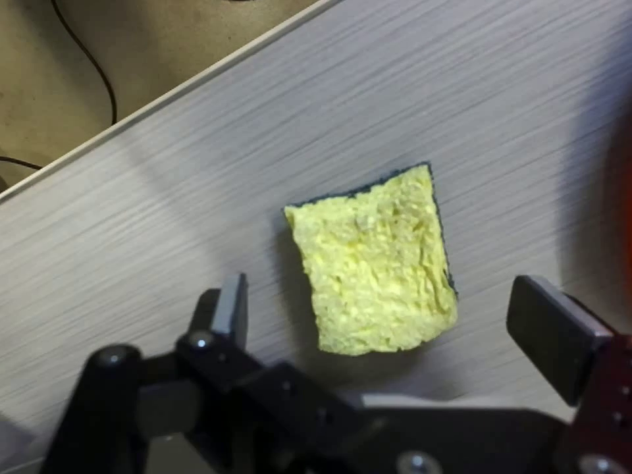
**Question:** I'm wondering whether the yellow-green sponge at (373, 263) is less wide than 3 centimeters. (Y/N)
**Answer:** N

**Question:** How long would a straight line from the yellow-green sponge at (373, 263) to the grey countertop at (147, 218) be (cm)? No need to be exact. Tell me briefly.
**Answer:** Somewhere around 9 centimeters.

